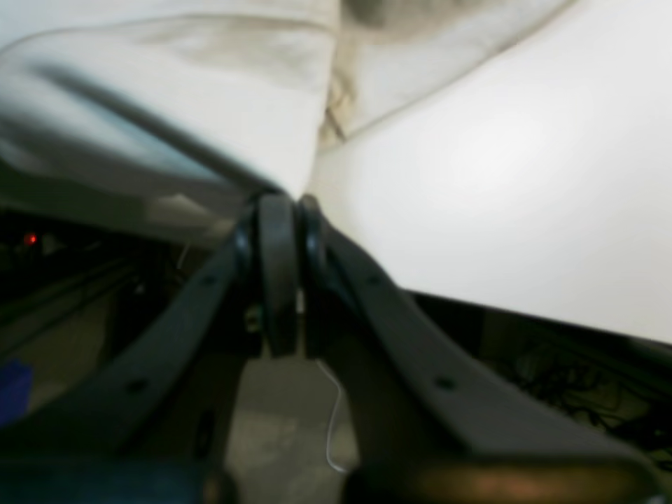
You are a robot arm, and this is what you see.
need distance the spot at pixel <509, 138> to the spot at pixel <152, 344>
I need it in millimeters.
212 millimeters.
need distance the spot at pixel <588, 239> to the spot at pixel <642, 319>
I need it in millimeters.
66 millimeters.
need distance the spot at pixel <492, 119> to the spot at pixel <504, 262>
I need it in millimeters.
78 millimeters.
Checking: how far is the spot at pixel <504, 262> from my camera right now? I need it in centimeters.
22.7 centimeters.
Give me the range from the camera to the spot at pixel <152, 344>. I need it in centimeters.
6.4 centimeters.
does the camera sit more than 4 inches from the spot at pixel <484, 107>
Yes.
